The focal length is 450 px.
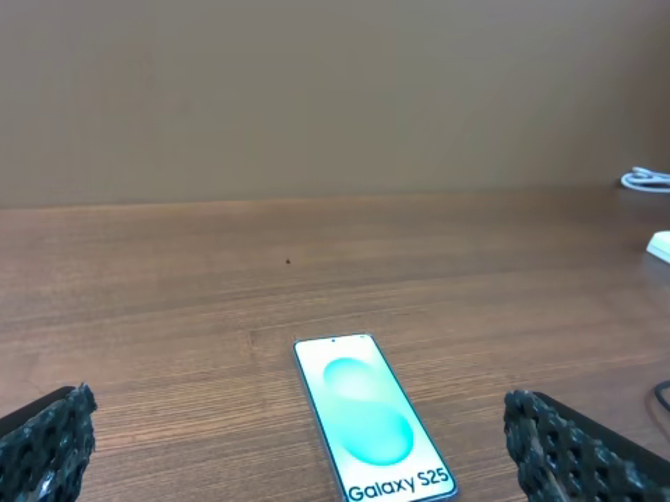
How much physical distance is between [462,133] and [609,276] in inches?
11.11

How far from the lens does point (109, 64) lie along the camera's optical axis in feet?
1.618

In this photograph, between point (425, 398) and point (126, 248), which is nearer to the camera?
point (425, 398)

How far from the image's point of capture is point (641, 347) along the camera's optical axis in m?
0.425

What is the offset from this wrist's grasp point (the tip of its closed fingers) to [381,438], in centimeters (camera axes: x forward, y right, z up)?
(20.1, 3.7, -8.8)

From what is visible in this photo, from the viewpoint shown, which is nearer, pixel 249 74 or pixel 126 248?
pixel 126 248

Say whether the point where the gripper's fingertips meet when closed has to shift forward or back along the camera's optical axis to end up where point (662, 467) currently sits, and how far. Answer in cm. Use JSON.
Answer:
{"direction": "back", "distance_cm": 2.9}

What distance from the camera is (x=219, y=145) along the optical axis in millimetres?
578

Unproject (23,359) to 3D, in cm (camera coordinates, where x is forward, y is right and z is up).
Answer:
(32.7, -23.7, -8.2)

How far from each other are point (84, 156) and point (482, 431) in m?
0.519

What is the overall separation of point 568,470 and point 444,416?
0.258 m

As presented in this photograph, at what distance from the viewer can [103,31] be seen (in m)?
0.476

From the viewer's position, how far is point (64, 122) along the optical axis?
507 mm

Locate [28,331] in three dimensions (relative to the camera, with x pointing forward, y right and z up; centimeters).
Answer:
(35.2, -25.1, -6.6)

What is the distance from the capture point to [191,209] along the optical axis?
1.896 feet

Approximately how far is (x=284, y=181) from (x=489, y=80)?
0.326m

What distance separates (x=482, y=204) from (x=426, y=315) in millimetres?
320

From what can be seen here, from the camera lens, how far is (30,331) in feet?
1.157

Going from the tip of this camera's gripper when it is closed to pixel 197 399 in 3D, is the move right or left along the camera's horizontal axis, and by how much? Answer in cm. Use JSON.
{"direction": "left", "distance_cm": 9.1}

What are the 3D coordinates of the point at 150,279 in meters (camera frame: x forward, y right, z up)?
(0.435, -0.183, -0.028)

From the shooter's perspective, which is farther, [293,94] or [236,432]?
[293,94]

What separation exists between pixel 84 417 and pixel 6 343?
321 millimetres

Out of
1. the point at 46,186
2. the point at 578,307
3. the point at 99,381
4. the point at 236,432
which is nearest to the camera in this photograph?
the point at 236,432

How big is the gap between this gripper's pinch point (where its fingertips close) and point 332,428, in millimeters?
219

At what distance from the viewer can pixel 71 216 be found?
1.738 ft

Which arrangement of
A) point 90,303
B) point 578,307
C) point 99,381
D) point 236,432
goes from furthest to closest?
1. point 578,307
2. point 90,303
3. point 99,381
4. point 236,432

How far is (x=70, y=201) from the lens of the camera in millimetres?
553
